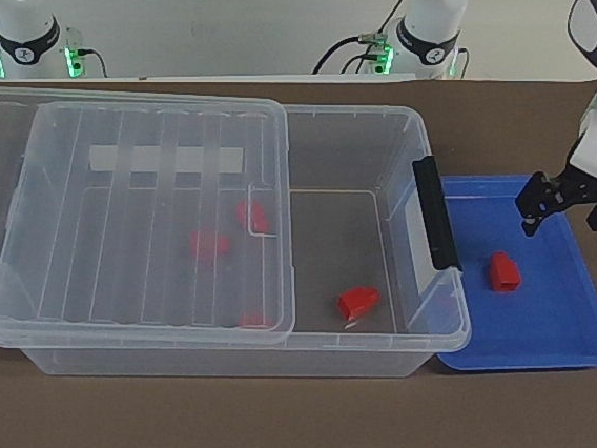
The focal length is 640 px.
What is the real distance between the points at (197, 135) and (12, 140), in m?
0.265
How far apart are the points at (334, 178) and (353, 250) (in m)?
0.148
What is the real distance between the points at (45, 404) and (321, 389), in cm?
37.9
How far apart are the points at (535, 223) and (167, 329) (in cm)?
47.9
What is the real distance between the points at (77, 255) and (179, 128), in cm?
24.1
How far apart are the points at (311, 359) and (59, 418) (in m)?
0.357
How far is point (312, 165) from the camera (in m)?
1.135
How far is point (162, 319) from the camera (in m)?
0.762
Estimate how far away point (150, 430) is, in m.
0.861
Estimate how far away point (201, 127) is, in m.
0.944
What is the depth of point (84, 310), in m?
0.764
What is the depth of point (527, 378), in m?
0.908
